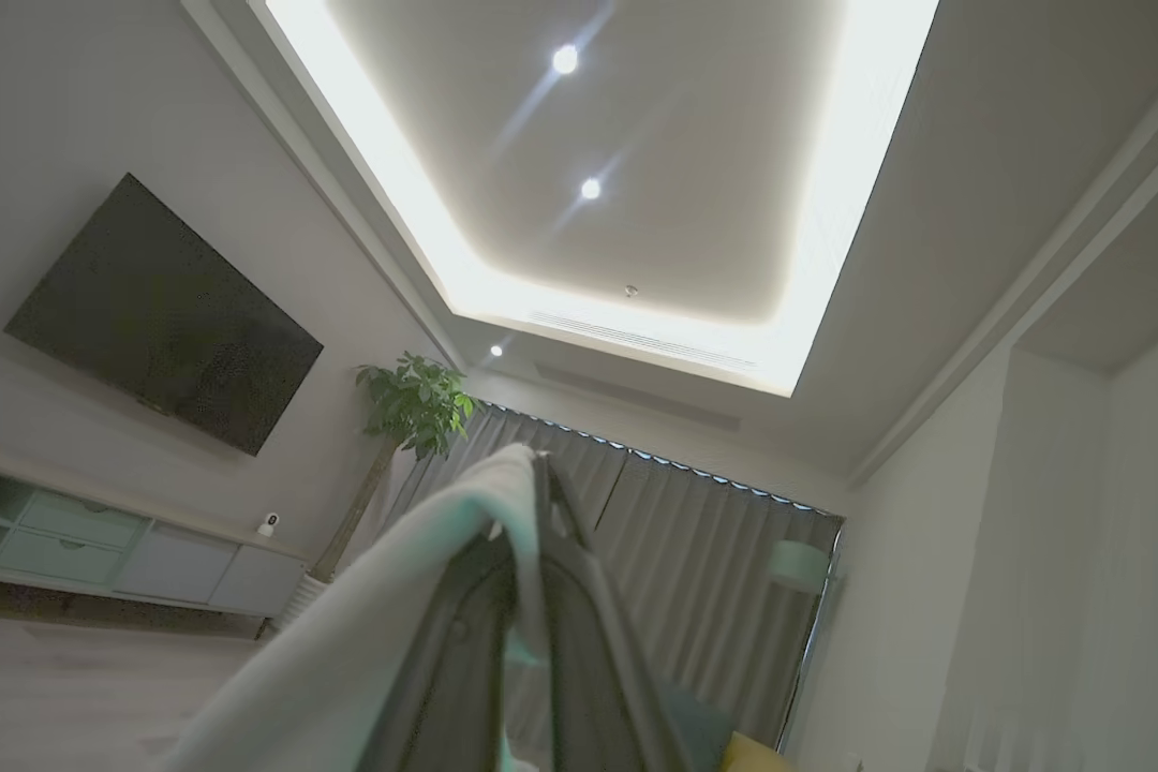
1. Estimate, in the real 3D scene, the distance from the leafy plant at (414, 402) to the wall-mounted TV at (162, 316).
152.7 cm.
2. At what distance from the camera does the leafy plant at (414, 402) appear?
346.4 cm.
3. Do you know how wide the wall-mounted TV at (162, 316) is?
71.5 cm.
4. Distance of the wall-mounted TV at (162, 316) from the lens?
220.5 cm.
